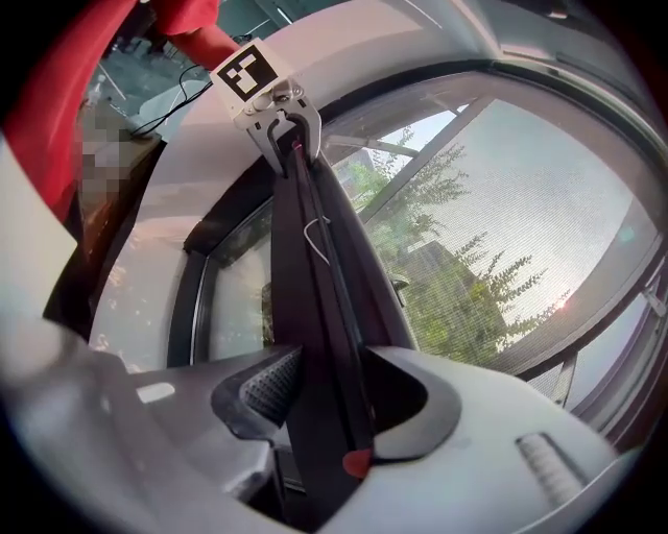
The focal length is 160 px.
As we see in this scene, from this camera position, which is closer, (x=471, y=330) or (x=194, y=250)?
(x=471, y=330)

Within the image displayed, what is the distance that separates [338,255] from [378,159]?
19.48 inches

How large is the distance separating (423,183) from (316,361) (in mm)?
576

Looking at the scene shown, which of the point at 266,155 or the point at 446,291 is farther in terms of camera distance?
the point at 446,291

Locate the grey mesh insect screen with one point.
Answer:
(522, 240)

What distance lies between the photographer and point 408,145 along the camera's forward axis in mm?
414

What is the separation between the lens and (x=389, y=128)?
0.37 metres

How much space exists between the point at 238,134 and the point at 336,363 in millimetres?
526

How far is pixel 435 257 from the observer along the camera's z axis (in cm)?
39.3

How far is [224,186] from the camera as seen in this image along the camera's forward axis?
0.41 metres

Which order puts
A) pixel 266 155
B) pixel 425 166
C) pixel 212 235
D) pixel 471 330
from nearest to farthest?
pixel 266 155 < pixel 471 330 < pixel 425 166 < pixel 212 235

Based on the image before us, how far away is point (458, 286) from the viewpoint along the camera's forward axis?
0.34 metres

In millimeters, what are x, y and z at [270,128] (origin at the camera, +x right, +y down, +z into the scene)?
(-91, -207, 180)

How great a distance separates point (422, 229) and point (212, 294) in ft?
2.81

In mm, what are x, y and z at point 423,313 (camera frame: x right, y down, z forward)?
(252, 124, 398)

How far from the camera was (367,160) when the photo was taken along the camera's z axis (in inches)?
17.43

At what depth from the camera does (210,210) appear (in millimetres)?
455

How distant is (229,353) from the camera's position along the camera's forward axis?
56.9cm
